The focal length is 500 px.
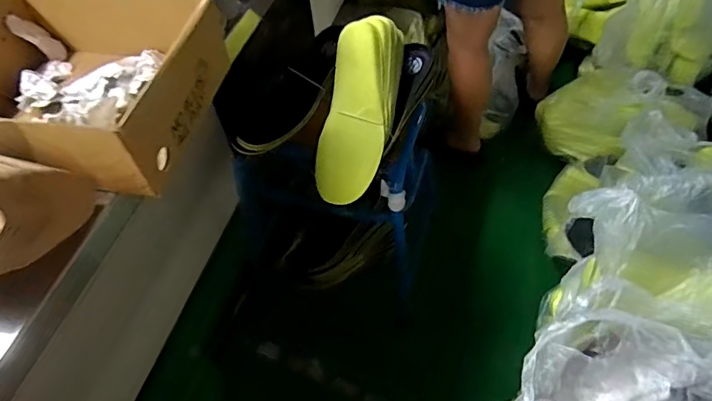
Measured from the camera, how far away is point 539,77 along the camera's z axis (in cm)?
138.5

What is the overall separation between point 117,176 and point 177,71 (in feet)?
0.394

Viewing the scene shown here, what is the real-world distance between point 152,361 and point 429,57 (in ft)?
2.450

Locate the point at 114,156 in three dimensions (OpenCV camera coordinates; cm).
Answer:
(-22.0, -4.1, 45.2)

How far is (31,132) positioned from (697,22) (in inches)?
52.75

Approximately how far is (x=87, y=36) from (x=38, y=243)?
324 mm

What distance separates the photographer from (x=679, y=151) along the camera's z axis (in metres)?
0.996

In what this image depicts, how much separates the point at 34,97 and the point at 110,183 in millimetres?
184

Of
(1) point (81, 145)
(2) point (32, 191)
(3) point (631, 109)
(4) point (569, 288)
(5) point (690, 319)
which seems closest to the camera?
(2) point (32, 191)

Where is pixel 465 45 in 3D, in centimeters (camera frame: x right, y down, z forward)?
(26.2, -37.1, 118.6)

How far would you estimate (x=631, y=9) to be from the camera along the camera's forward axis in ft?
4.345

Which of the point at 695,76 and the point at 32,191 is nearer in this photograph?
the point at 32,191

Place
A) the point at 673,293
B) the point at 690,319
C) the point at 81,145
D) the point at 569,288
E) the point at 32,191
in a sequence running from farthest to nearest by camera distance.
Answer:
1. the point at 569,288
2. the point at 673,293
3. the point at 690,319
4. the point at 81,145
5. the point at 32,191

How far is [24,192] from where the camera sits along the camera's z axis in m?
0.411

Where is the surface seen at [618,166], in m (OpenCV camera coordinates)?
(0.553, -0.071, 1.049)

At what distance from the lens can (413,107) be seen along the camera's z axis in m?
0.843

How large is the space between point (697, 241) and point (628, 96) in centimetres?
53.4

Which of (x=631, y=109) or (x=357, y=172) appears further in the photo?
(x=631, y=109)

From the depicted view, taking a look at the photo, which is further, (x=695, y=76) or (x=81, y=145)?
(x=695, y=76)

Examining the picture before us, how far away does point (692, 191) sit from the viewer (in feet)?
2.586

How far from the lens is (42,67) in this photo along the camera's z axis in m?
0.610

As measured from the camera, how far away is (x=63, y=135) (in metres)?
0.461

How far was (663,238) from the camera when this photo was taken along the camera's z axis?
820 millimetres
